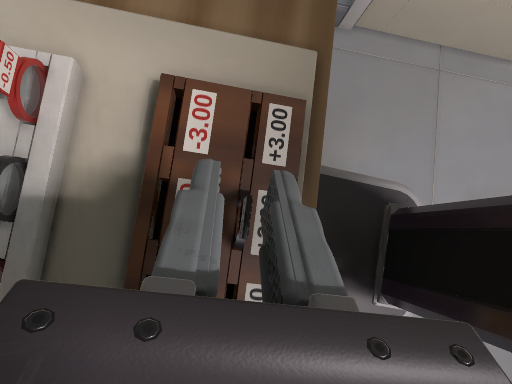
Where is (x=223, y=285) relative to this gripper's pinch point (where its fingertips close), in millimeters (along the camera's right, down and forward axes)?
(-14, 59, 52)

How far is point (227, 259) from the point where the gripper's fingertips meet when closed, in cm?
7.0

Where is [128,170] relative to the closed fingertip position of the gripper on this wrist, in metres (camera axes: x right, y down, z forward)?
(-0.081, -0.014, 0.072)

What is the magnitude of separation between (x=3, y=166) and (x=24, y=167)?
2.0 cm

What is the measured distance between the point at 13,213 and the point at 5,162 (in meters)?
0.033

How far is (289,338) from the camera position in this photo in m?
0.061

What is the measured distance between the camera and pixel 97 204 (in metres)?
0.220

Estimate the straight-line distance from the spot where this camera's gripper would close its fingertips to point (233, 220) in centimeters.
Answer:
6.1

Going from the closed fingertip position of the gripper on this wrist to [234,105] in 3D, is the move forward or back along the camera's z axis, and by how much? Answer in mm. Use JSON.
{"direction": "forward", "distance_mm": 67}

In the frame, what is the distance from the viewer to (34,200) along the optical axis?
19.7 centimetres

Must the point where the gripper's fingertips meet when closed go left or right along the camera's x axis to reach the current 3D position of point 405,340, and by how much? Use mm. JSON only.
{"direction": "right", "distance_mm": 37}

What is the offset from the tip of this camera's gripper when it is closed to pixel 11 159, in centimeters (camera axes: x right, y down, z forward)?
(-13.1, -1.8, 3.2)

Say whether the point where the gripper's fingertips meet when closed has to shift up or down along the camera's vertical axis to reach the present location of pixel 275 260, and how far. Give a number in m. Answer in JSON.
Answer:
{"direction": "down", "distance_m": 0.024}

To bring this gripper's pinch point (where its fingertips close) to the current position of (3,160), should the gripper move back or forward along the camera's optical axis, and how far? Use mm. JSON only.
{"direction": "forward", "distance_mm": 27}

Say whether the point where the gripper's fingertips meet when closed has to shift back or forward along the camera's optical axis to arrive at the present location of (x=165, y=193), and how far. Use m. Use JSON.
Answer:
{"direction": "forward", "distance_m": 0.069}

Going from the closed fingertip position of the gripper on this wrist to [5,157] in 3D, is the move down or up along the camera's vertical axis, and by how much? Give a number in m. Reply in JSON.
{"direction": "up", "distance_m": 0.019}

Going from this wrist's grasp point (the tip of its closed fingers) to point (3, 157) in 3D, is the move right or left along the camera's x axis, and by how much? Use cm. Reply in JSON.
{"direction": "left", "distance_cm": 13.4}

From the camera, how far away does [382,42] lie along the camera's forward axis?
3.993ft

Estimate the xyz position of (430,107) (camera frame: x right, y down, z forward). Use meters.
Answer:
(0.645, -0.312, 1.216)

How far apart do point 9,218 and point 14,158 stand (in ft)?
0.116
